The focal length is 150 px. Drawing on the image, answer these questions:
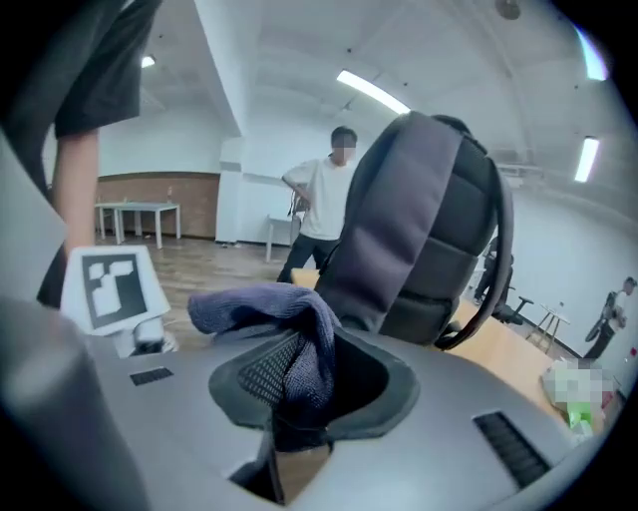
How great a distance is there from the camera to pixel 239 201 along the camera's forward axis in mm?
2798

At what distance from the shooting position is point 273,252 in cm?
306.1

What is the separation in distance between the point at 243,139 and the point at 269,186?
1043mm

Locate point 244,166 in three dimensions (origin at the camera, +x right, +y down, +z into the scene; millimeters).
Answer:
(-1393, -1710, 2562)

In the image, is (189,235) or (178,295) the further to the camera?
(189,235)

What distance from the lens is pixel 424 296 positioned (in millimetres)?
198

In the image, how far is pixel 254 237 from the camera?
3.146 metres

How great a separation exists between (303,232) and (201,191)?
9.254ft

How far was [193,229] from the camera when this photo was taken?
2.720 meters

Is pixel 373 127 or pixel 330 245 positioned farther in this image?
pixel 373 127

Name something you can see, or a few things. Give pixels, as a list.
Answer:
- blue-grey cloth (264, 304)

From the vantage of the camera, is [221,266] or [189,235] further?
[189,235]

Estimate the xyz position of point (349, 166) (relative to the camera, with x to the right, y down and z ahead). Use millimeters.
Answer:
(261, -681, 1069)

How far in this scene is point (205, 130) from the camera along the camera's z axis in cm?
202.8

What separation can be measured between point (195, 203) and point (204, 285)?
7.075 ft

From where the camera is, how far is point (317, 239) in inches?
45.75

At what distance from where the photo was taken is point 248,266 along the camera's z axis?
7.170 feet

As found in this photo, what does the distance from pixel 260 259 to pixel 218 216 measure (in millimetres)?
1327
